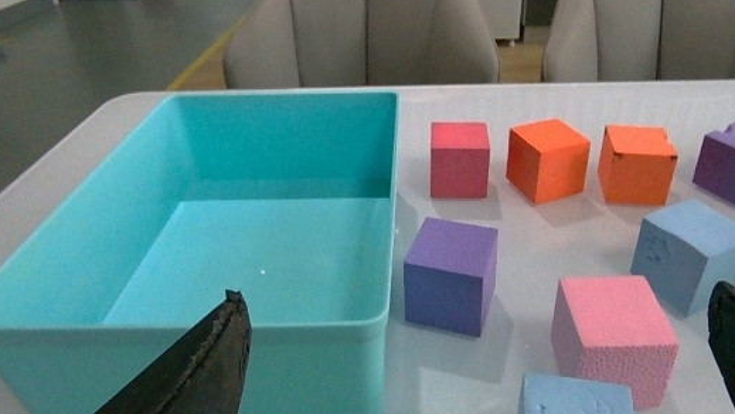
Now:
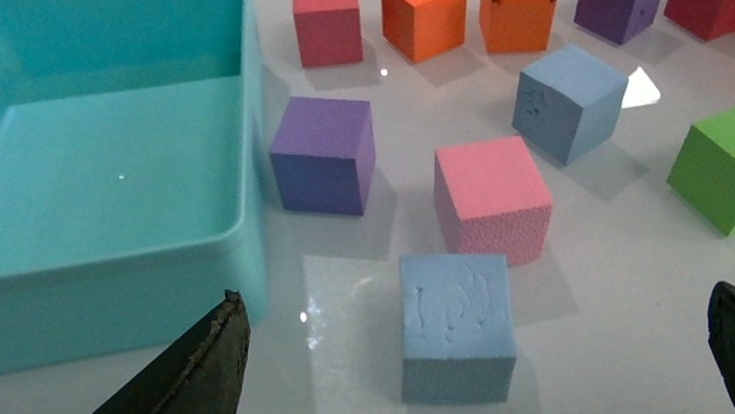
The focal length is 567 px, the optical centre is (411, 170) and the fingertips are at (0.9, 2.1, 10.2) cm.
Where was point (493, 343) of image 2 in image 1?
out of view
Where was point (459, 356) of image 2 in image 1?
out of view
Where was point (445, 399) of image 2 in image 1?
out of view
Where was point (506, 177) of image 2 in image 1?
[630, 313]
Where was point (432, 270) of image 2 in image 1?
[555, 390]
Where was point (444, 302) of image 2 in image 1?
out of view
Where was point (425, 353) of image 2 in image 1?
out of view
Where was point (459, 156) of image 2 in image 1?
[583, 287]
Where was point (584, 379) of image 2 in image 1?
out of view
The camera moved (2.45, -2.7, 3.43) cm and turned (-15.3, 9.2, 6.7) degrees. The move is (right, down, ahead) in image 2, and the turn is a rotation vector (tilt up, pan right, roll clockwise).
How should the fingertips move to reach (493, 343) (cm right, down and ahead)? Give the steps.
In image 1: out of view, so can't triangulate
Depth ~ 27.8 cm
Right of the camera = (x - centre x) * depth / focal length = (493 - 411) * 27.8 / 567 = 4.0 cm
Down from the camera = (y - centre y) * depth / focal length = (343 - 170) * 27.8 / 567 = 8.5 cm
Offset = (right, down, depth) - fingertips = (4.0, 8.5, 27.8) - (0.9, 2.1, 10.2) = (3.1, 6.4, 17.6) cm
Would the fingertips close on that exact spot? no
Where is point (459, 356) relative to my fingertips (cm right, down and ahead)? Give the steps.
In image 1: out of view, so can't triangulate
Depth ~ 27.5 cm
Right of the camera = (x - centre x) * depth / focal length = (459 - 411) * 27.5 / 567 = 2.3 cm
Down from the camera = (y - centre y) * depth / focal length = (356 - 170) * 27.5 / 567 = 9.0 cm
Offset = (right, down, depth) - fingertips = (2.3, 9.0, 27.5) - (0.9, 2.1, 10.2) = (1.4, 6.9, 17.3) cm
Would the fingertips close on that exact spot? no
